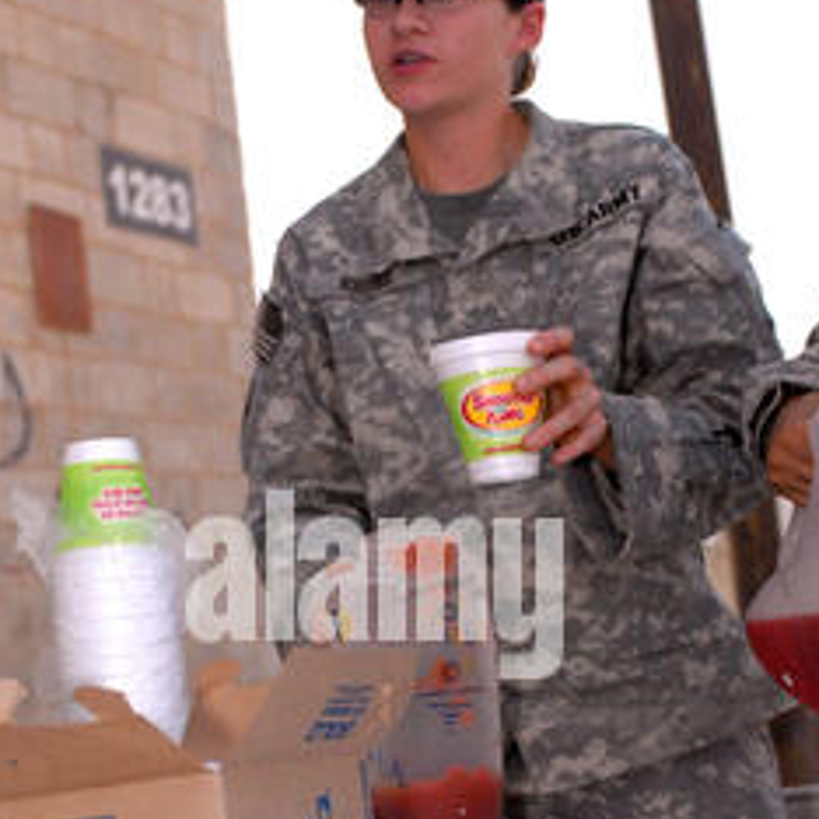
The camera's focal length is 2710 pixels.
in the picture how much farther away the camouflage sleeve @ column 687, row 376 is than the white plastic cup @ column 491, row 404
=> 1.3 feet
Estimate the distance from the camera to the pitcher with red liquid @ column 439, row 715.
=> 7.6 feet
how far is it the white plastic cup @ column 491, row 404 to the camouflage sleeve @ column 687, row 376
=> 1.5 feet
Checking: how far is the point at column 449, row 684 from my camera right now?
=> 7.6 feet
Roughly how far is the point at column 449, row 684 from the pitcher with red liquid @ column 439, row 715 in the actual scene?
=> 0.1 feet
The point at column 323, row 372 — depth?
=> 9.1 feet
